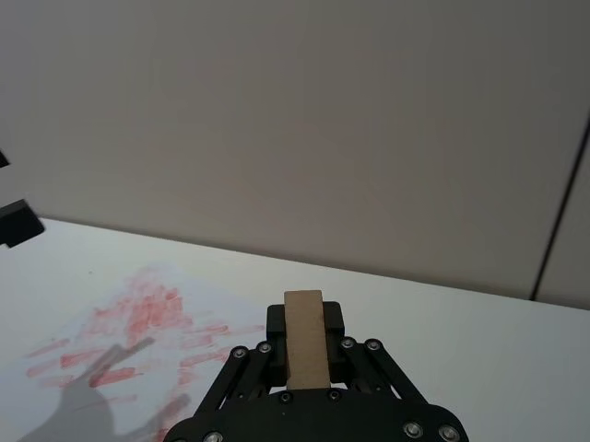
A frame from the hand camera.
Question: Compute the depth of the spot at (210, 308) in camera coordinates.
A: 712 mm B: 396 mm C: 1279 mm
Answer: B

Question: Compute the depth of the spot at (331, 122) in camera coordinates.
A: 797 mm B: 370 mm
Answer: B

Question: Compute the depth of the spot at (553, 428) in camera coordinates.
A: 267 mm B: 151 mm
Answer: A

